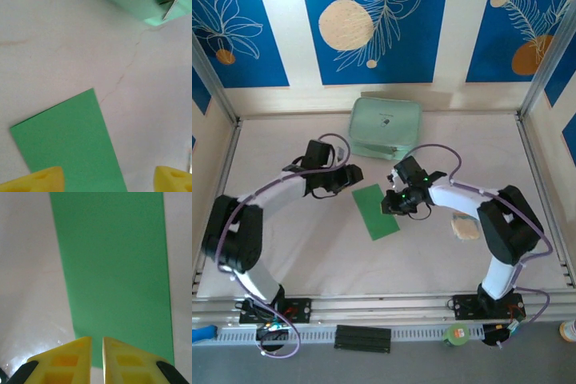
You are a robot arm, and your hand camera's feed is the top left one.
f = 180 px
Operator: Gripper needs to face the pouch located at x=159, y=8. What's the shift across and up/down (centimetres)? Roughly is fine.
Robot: 6 centimetres right; 9 centimetres up.
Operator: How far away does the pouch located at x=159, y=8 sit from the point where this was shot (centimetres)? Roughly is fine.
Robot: 20 centimetres.
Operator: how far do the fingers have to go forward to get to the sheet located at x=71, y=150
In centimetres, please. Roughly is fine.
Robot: 9 centimetres.
